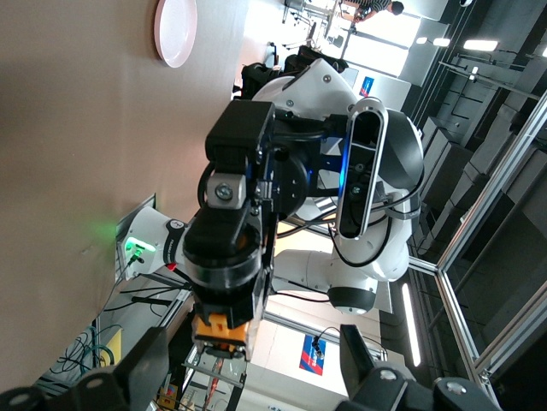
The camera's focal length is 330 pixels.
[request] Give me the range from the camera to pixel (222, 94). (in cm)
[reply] Maybe 133.0 cm.
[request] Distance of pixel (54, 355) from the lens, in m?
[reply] The camera is 0.770 m from pixel (54, 355).
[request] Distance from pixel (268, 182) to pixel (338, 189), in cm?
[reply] Looks like 12.5 cm.
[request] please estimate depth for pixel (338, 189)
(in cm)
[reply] I'd say 30.9 cm.
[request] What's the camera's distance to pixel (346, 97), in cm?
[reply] Roughly 28.5 cm from the viewpoint.
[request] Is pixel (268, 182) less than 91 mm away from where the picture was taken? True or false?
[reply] false
